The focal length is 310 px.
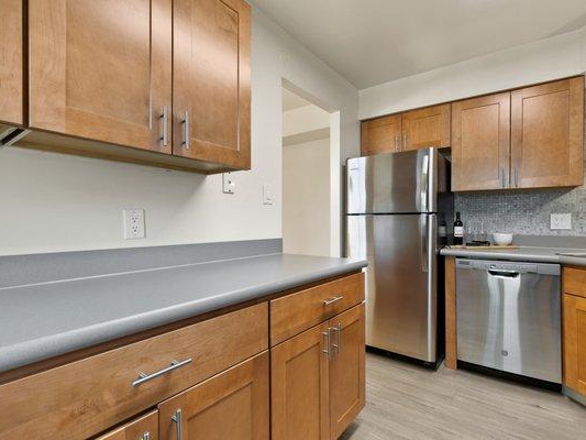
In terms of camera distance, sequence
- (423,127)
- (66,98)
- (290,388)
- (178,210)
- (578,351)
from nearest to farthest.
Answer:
(66,98), (290,388), (178,210), (578,351), (423,127)

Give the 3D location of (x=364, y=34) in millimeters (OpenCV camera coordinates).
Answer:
(495, -1276, 2116)

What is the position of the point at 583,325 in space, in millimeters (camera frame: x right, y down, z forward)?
(1689, 611, 1728)

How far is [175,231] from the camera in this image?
1.47 metres

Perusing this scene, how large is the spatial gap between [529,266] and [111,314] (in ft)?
7.54

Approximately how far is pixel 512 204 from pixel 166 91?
265 centimetres

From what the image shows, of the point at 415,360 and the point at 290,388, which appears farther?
the point at 415,360

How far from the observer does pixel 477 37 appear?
6.94 feet

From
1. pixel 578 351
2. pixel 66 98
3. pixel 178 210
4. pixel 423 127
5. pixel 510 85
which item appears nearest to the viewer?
pixel 66 98

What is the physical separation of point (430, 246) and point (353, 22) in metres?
1.62

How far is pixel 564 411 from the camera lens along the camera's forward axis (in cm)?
173

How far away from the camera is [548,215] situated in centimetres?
233

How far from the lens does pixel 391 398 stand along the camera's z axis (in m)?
1.93

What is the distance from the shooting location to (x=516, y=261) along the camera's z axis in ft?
6.53

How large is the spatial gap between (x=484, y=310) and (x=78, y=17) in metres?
2.60

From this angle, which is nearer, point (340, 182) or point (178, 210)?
point (178, 210)

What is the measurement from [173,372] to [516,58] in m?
2.87

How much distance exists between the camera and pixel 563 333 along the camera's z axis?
6.09 ft

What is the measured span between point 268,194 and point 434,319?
1536mm

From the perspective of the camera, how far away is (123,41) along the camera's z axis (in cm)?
99

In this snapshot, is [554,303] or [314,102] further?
[314,102]

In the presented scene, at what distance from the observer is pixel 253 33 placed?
6.10ft

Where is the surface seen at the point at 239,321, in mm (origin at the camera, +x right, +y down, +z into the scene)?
(-160, 304, 937)
